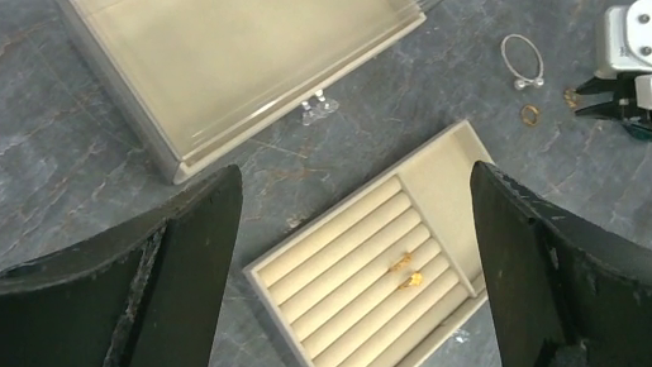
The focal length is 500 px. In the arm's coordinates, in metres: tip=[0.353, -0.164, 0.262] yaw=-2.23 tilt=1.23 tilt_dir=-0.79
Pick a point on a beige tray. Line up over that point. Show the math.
Beige tray: pixel (334, 287)
Going straight down, the gripper lands at: (240, 238)
Offset right in the picture: about 0.072 m
Offset up in the picture: about -0.035 m
Picture right, in the arm's axes = (cos(yaw), sin(yaw)) = (cos(-2.23), sin(-2.23)) = (-0.612, -0.790)
Picture up, in the arm's axes = (-sin(yaw), cos(yaw)) = (0.790, -0.612)
Move = offset right * picture right + offset up * picture up = 0.072 * (-0.612, -0.790) + (-0.035) * (0.790, -0.612) = (-0.072, -0.035) m
Target = tip + move = (0.353, -0.164) + (-0.072, -0.035) = (0.281, -0.199) m
Length of the move = sqrt((-0.072)^2 + (-0.035)^2) = 0.080 m
Lined up before the move (within 0.02 m)? 0.080 >= 0.02, so no
